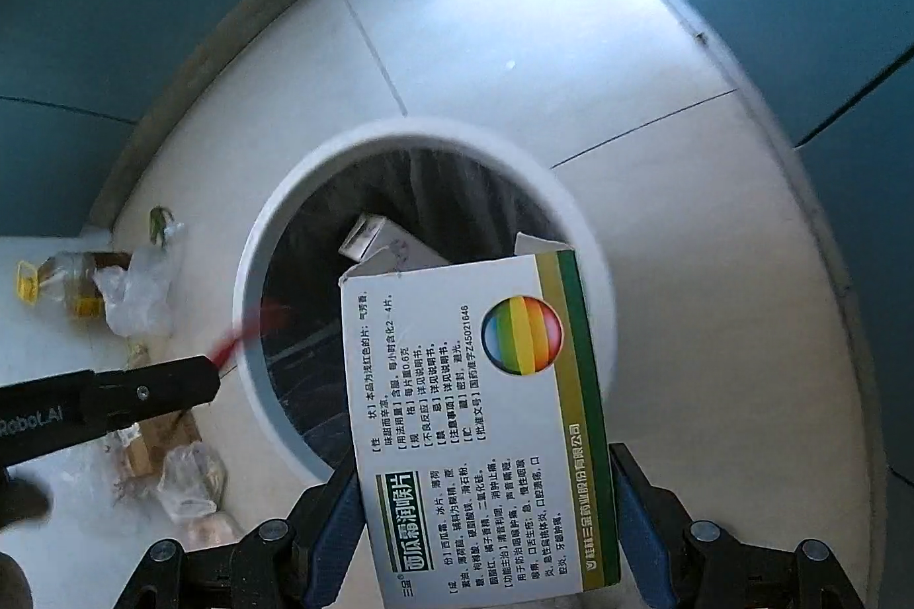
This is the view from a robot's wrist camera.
Exceeds 9 cm in width: the medicine box at pixel (483, 424)? nope
What distance is the medicine box at pixel (483, 424) from the camera at, in centimetres? Round it. Reply in plain English. Roughly 9 cm from the viewpoint.
Tell me how far into the scene the blurred red scrap at pixel (252, 330) sits, measured from the camera. Measure in centimetres. Round it. Reply in plain English. Close to 24 cm.
